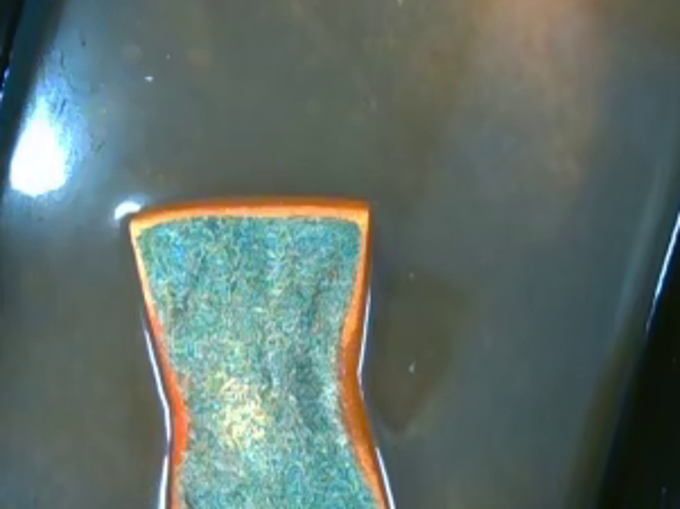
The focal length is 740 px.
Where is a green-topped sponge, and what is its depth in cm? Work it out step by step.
Location: (265, 401)
Opposite edges: (165, 410), (360, 393)
Span in the image = √((360 − 165)² + (410 − 393)²) = 196 px
Actual span ≈ 4.7 cm
Distance from the camera = focal length × actual span ÷ span in the image = 740 × 4.7 ÷ 196 = 17.7 cm
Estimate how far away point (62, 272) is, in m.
0.180
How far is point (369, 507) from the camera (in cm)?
18.0
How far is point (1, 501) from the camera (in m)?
0.181
